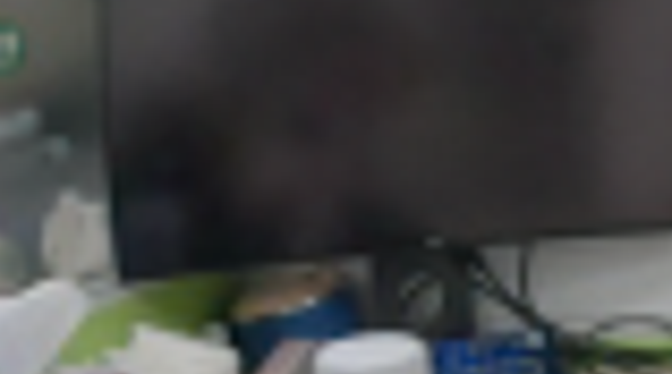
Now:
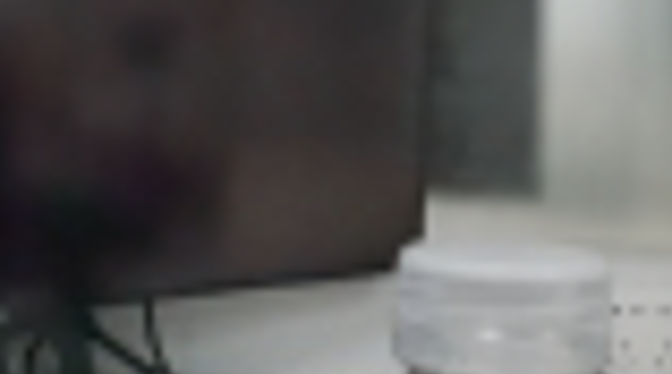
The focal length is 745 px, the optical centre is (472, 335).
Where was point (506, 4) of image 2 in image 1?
out of view
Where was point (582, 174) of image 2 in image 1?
out of view
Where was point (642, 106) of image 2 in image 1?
out of view
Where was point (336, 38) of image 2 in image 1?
[648, 73]
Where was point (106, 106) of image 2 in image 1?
[506, 110]
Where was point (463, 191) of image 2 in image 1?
out of view
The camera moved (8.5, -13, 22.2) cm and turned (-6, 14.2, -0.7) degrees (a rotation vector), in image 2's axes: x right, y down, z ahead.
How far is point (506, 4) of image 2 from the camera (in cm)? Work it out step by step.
In image 1: out of view, so can't triangulate
Depth by eye ≈ 49.7 cm
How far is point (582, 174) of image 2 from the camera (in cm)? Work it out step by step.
In image 1: out of view, so can't triangulate
Depth by eye ≈ 54.6 cm
